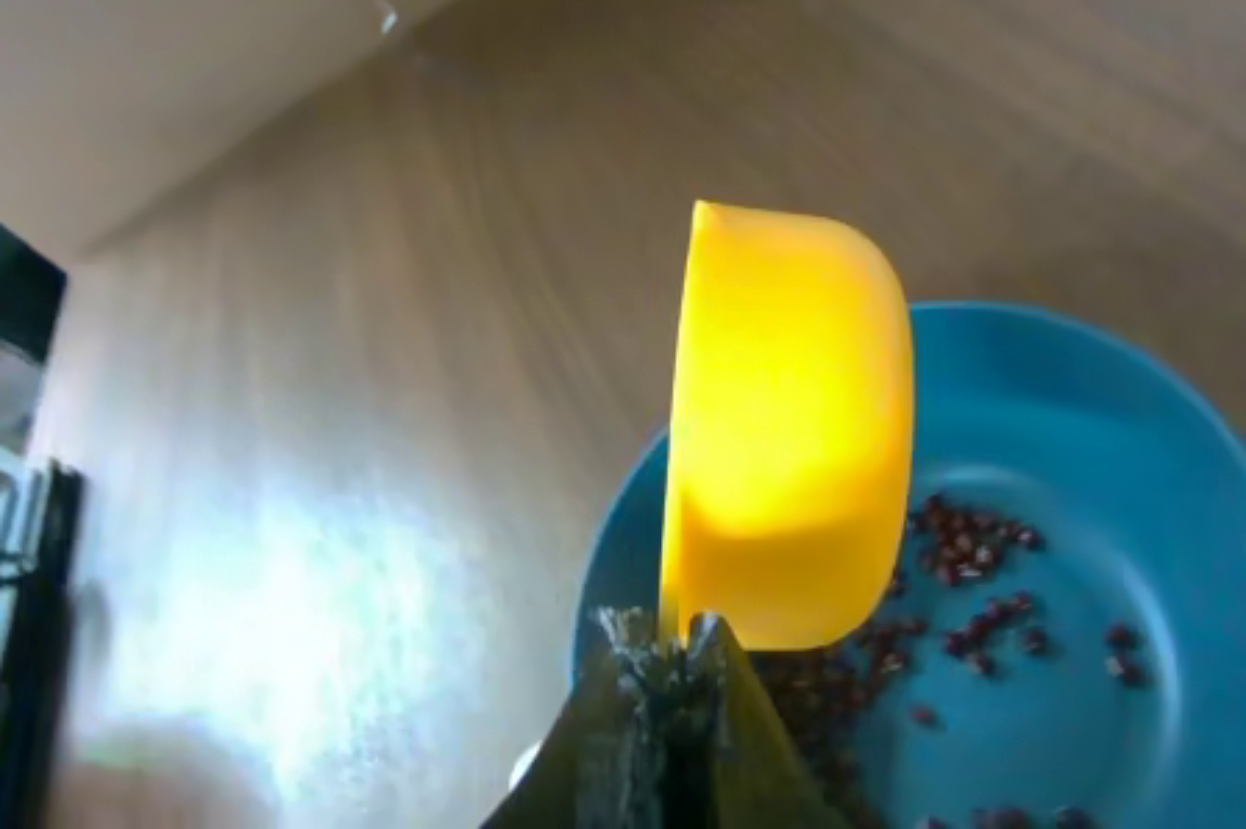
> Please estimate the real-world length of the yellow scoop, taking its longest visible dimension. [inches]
2.3 inches
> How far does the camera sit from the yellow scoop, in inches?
4.4 inches
